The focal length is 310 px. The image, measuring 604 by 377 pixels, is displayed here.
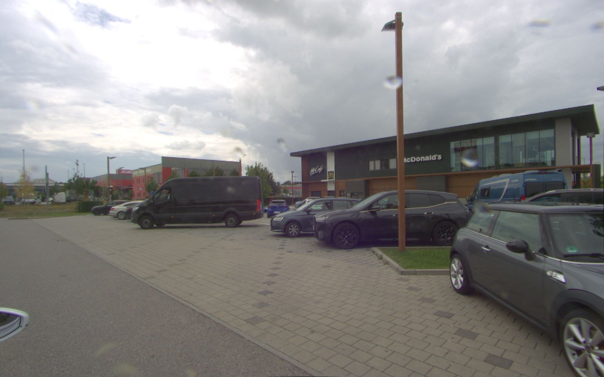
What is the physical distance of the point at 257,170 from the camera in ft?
107

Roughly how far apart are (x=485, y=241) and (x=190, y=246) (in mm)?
8431

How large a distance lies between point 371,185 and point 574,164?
2361 centimetres

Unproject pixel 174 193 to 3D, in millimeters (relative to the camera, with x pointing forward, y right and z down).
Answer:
(15956, -6615, -47)

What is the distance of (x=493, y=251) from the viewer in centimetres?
394

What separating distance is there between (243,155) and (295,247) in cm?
2392

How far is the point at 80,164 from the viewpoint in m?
37.4

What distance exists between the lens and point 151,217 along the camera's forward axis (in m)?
15.9

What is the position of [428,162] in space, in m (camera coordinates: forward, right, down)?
(40.55, 16.56, -4.02)

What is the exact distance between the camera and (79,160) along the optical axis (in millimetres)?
37448

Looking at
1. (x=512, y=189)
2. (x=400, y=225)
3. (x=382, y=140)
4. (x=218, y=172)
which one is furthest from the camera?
(x=218, y=172)

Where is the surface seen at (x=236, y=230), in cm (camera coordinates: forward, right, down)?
(1437, -308, 163)

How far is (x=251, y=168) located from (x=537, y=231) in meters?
30.1

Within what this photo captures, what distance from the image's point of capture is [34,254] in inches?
333

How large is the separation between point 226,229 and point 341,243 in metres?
7.87

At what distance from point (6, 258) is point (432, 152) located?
41096 mm

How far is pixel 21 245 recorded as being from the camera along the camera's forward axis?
32.7ft

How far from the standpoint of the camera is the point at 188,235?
12674mm

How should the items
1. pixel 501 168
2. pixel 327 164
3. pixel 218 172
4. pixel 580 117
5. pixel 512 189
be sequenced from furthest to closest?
pixel 327 164 > pixel 218 172 > pixel 501 168 > pixel 580 117 > pixel 512 189

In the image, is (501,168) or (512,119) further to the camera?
(501,168)

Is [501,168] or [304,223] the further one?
[501,168]

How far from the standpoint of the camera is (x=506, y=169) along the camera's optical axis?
108 feet
